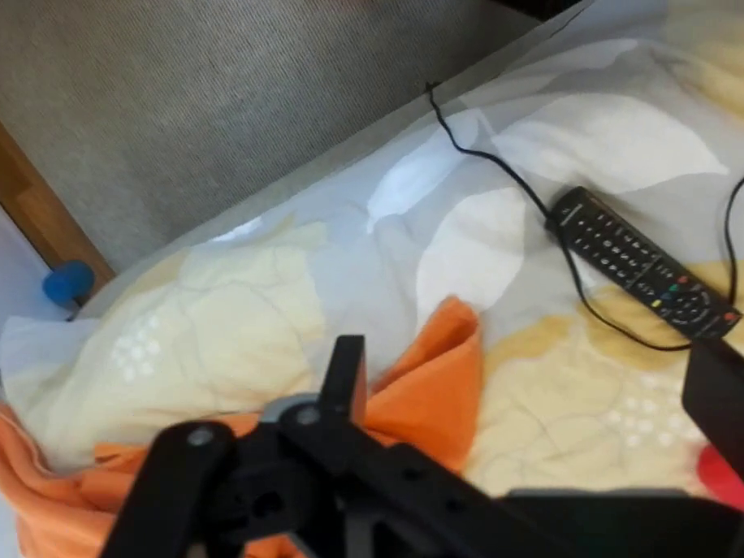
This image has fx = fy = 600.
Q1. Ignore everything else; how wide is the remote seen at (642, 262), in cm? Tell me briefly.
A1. The true width of the remote seen at (642, 262) is 5.0 centimetres.

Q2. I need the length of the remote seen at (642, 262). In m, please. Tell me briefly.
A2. Lengthwise, the remote seen at (642, 262) comes in at around 0.211 metres.

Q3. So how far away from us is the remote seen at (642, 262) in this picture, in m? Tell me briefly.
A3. From where the picture was taken, the remote seen at (642, 262) is about 0.549 metres away.

